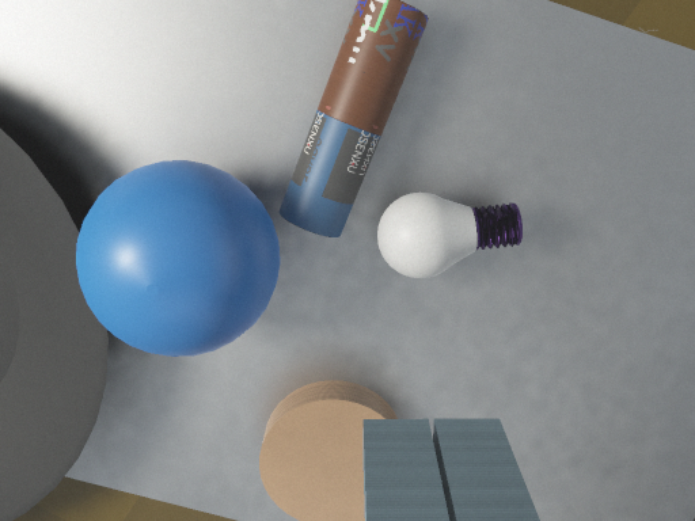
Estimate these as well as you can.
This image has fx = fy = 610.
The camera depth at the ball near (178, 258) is 150 mm.
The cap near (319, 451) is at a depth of 212 mm.
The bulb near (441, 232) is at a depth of 179 mm.
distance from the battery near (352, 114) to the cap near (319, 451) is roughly 115 mm
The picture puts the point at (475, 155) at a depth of 198 mm.
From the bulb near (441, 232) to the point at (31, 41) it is 139 mm.
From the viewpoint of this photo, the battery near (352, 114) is 174 mm away.
